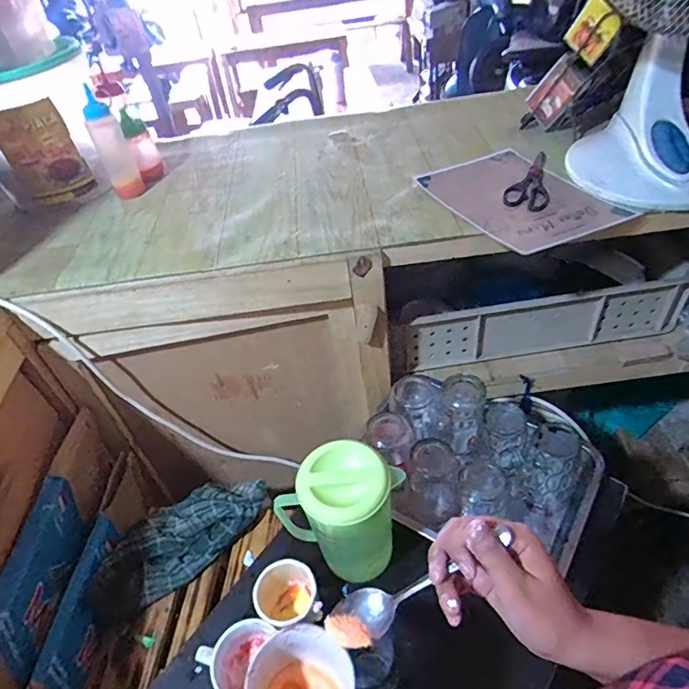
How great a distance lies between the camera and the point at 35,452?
0.78 metres

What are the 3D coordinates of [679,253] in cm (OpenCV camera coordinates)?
(69.2, -18.9, 102.8)

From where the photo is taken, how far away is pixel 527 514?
0.74 m

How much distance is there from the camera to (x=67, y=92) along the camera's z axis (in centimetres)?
85.2

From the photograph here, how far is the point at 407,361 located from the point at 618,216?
0.44 metres

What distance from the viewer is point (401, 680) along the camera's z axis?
0.61 metres

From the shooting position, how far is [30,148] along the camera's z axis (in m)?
0.88

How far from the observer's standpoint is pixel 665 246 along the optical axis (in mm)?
1009

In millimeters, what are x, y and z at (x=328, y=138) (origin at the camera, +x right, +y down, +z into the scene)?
(-35, -447, 1079)

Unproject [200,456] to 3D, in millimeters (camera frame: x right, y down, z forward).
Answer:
(-306, 238, 1055)

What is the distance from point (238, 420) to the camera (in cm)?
100.9

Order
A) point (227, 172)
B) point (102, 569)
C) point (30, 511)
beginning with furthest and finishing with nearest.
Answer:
point (227, 172), point (102, 569), point (30, 511)

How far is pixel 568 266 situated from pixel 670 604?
1.04 metres

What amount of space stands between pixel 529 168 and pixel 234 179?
0.55m

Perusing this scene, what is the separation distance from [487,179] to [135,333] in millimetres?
655

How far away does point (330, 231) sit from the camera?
790 mm

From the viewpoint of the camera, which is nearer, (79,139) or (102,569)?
(102,569)

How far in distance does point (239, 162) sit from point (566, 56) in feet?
2.11

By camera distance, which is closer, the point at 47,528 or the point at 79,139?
the point at 47,528

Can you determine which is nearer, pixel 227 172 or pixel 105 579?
pixel 105 579

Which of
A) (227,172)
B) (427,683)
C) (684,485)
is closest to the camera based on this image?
(427,683)

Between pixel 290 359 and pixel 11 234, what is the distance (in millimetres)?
578

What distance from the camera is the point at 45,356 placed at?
0.84 metres
